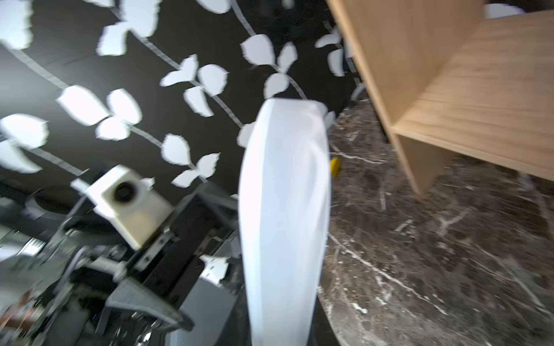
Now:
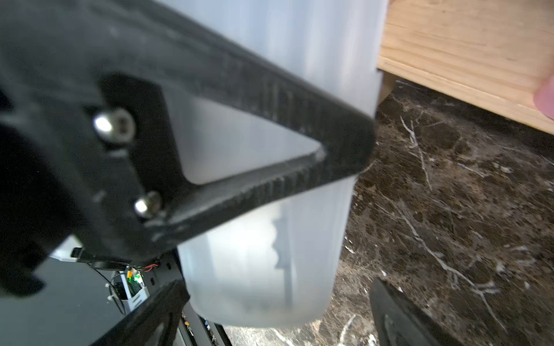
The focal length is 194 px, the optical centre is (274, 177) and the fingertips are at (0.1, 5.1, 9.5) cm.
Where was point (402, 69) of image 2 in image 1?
[446, 145]
